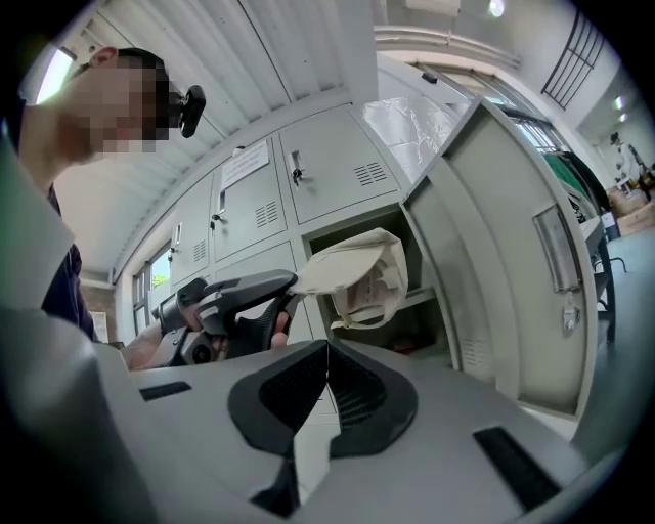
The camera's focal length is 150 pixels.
depth reading for the surface at [375, 372]: 6 cm
sensor-to-surface at [239, 252] distance: 39 cm
dist the surface at [328, 161] to the surface at [297, 184]: 12 cm
less depth (the surface at [297, 184] vs the surface at [351, 267]): the surface at [351, 267]
range to the surface at [389, 221]: 39 cm
